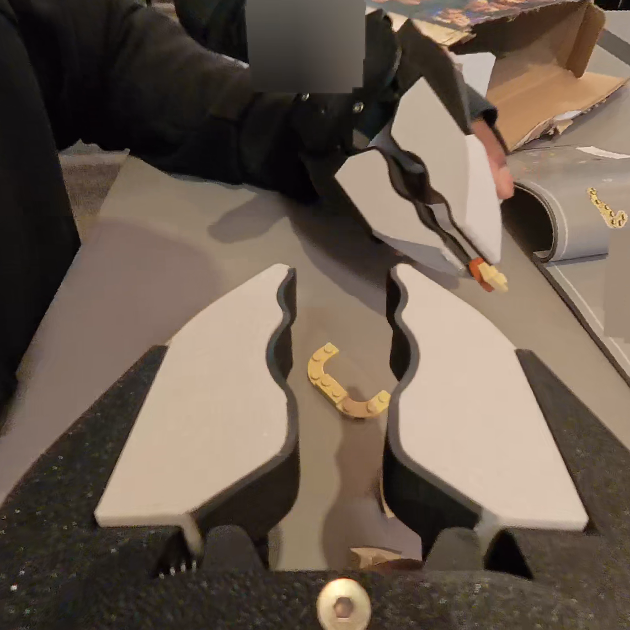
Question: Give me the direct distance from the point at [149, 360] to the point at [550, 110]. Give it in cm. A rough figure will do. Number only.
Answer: 48

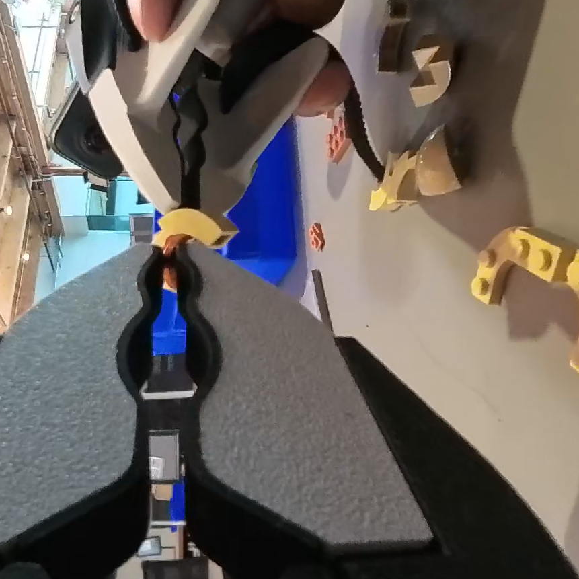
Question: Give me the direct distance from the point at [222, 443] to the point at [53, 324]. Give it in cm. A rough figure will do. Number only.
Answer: 4

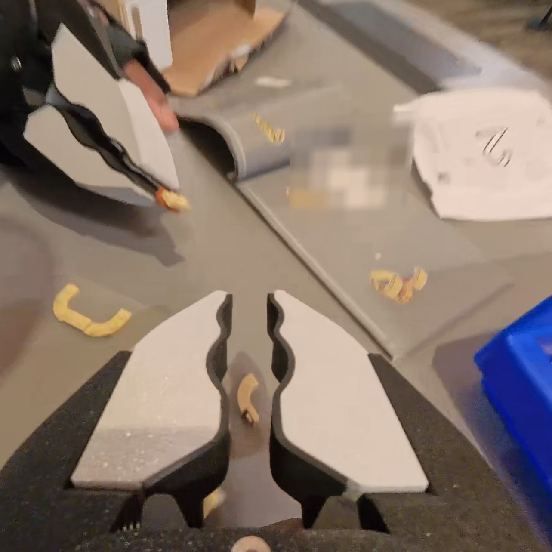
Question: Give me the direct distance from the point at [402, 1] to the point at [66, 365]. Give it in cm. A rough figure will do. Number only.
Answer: 74

